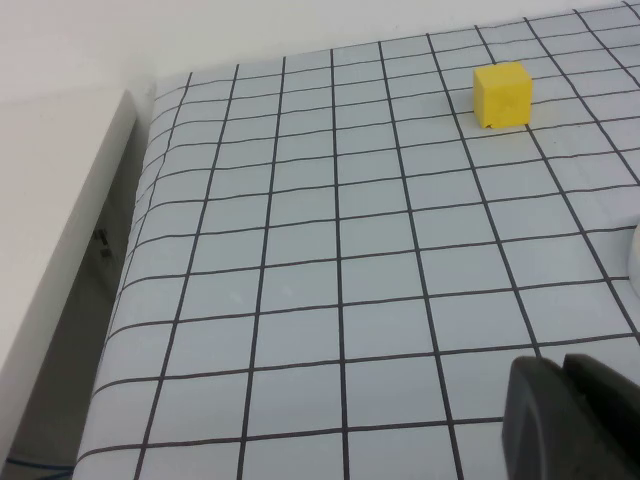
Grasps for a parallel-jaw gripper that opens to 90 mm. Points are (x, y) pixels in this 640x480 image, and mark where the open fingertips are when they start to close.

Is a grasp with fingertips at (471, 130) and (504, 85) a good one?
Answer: Yes

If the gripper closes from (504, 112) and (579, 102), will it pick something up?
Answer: No

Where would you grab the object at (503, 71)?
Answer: [[461, 113], [538, 102]]

